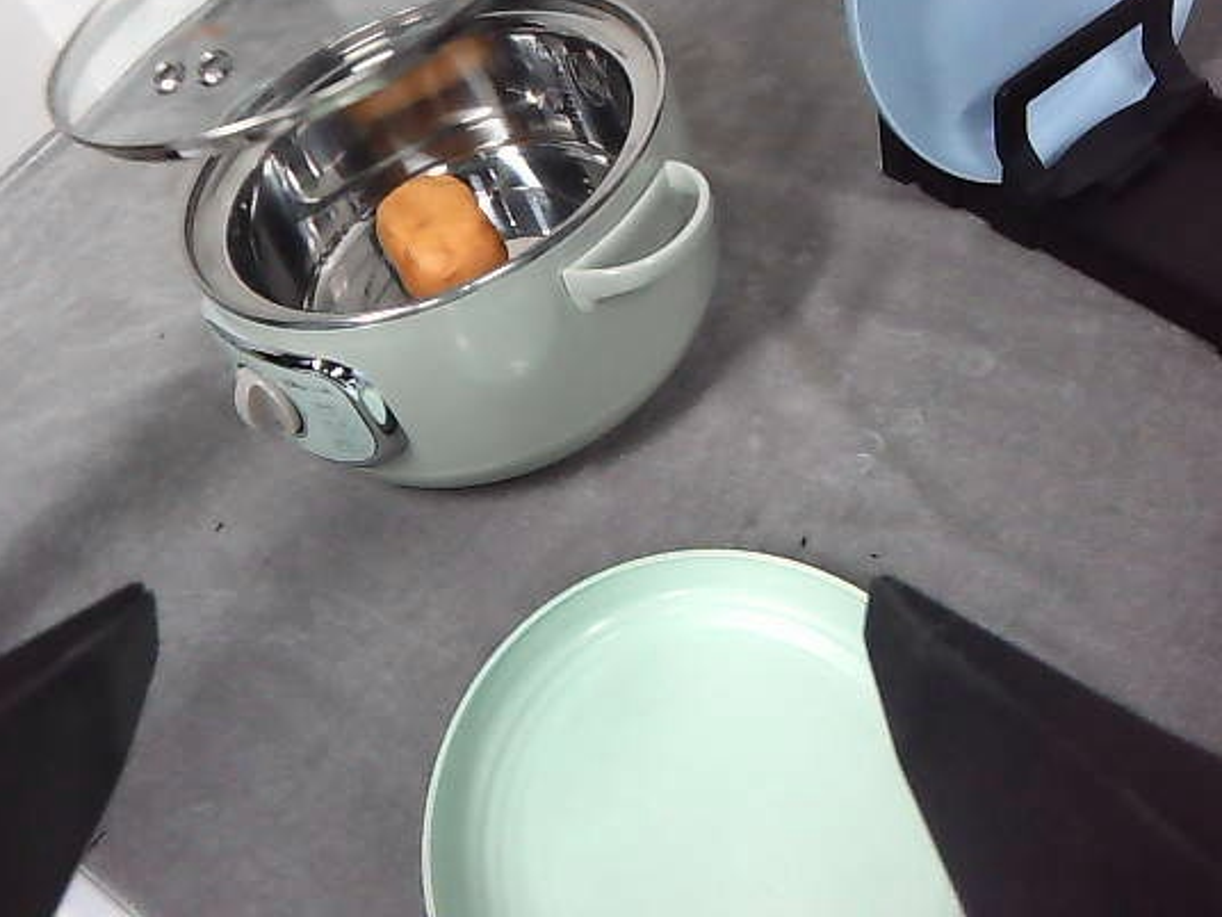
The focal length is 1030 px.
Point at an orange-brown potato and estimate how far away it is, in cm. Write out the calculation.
Location: (438, 242)
Edge pixels: (390, 259), (478, 209)
Size in pixels = √((478 − 390)² + (259 − 209)²) = 101 px
True size ≈ 4.9 cm
Distance from the camera = focal length × true size / size in pixels = 1030 × 4.9 / 101 = 50.0 cm
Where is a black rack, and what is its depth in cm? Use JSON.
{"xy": [1127, 208], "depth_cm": 47.7}
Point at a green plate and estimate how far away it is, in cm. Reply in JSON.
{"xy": [666, 747], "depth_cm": 38.9}
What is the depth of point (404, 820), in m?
0.411
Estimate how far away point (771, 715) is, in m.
0.384
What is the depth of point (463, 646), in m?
0.452
